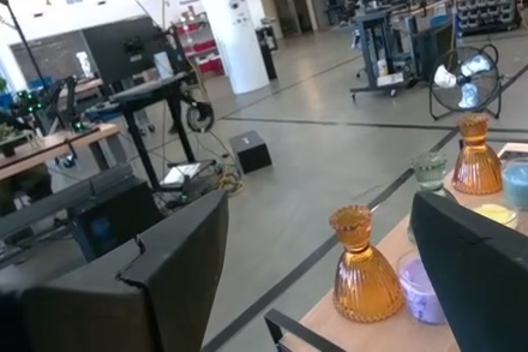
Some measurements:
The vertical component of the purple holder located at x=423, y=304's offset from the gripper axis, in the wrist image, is one hundred seventy-six millimetres down.
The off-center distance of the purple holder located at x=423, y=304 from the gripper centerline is ninety-nine millimetres to the right.
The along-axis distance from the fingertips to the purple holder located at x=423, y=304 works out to one hundred fifty-one millimetres.
